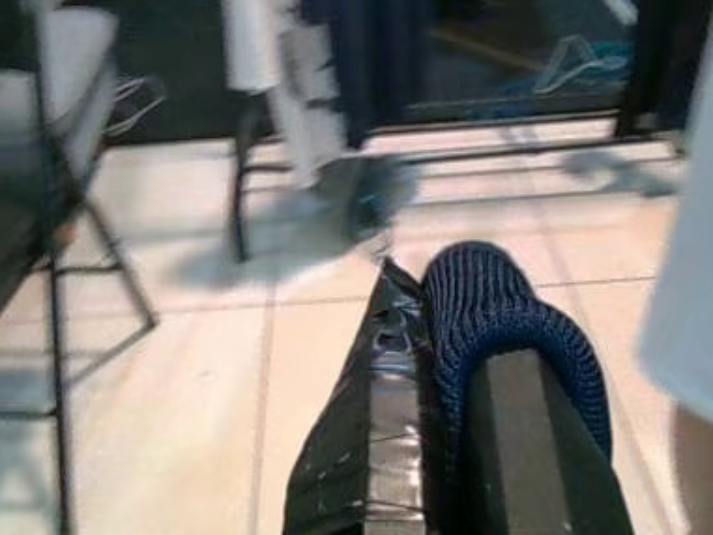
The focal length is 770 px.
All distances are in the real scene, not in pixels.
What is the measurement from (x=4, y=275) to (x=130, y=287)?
0.31 m

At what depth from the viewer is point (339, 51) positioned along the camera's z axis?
1183mm

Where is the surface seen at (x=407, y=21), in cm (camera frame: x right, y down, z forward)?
(8.4, -40.7, 124.2)

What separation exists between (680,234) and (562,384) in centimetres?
53.2

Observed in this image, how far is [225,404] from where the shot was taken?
1.17m

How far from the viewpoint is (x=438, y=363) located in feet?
0.26

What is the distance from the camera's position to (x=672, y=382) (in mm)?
584

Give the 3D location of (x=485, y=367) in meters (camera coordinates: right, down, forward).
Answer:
(0.013, 0.010, 0.076)

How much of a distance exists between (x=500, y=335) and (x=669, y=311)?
0.55m

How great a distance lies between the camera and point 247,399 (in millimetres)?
1177

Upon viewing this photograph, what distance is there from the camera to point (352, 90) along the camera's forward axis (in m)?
1.23

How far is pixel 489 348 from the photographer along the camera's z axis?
3.05 inches

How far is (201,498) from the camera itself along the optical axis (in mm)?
1054

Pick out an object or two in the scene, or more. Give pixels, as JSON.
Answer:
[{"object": "clothes rack", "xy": [491, 154]}]

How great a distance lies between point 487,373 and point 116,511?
1.07 meters
